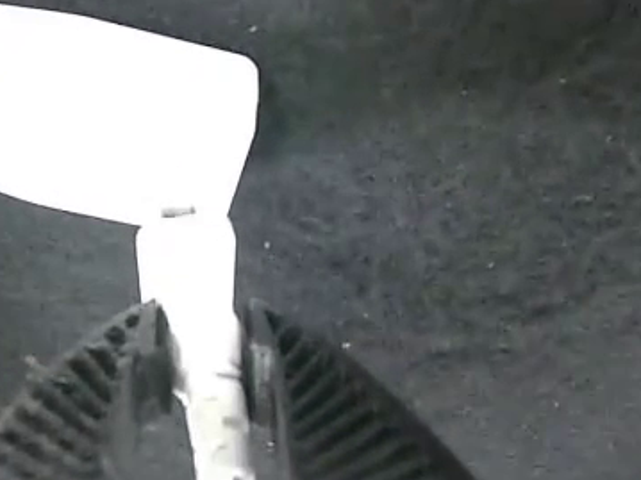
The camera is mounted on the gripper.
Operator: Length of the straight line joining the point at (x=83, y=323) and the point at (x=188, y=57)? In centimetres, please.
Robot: about 8.0 centimeters
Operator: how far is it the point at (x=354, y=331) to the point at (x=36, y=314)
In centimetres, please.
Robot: about 7.4 centimeters
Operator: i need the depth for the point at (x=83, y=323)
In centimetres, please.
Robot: about 18.5 centimeters
